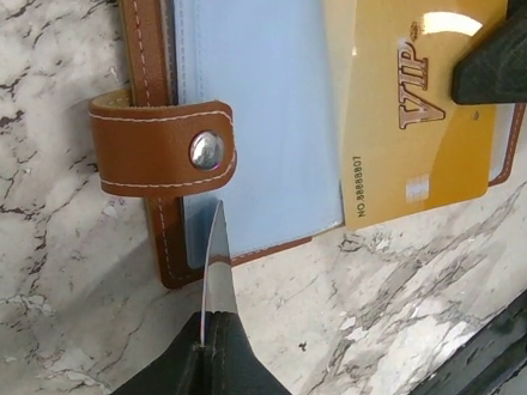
<question>Would a person carrying the orange-yellow card over to the wallet have to move it toward the right or the left side of the photo?</question>
<answer>Left</answer>
<question>Would a 2 cm forward shift leave the gripper's fingertips short of the wallet? (Y/N)</question>
<answer>Y</answer>
<question>i'm wondering: would 9.6 cm forward leave the fingertips short of the orange-yellow card? (Y/N)</question>
<answer>N</answer>
